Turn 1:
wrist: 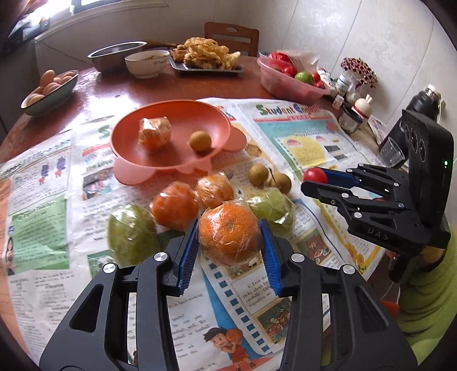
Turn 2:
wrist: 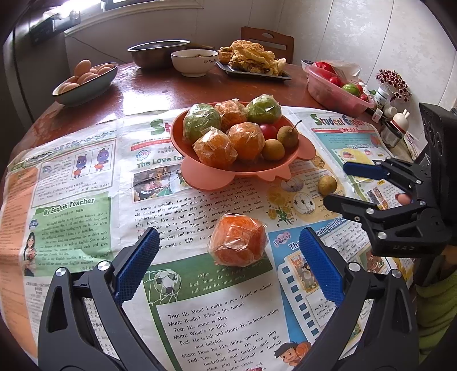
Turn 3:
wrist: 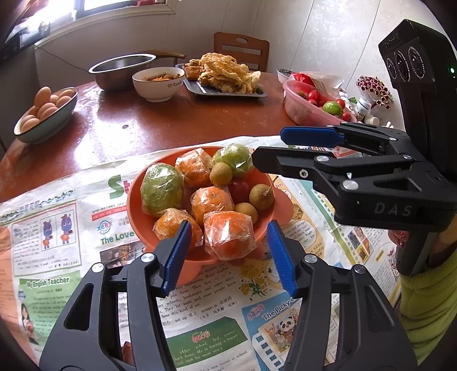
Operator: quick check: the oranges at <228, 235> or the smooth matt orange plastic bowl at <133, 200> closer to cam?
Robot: the oranges
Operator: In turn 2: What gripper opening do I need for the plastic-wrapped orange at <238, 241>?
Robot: 3.8 centimeters
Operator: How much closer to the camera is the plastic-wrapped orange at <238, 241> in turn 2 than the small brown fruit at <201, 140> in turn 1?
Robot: 9.7 centimeters
